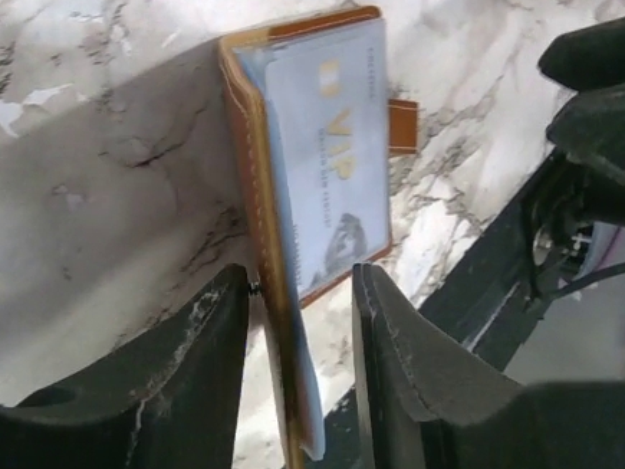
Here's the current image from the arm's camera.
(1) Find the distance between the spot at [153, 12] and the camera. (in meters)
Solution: 0.164
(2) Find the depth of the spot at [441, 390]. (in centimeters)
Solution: 7.5
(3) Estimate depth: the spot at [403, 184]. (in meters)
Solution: 0.280
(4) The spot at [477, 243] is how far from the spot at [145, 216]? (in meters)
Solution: 0.226
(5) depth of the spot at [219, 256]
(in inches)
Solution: 8.0
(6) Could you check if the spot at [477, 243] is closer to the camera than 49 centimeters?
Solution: Yes.
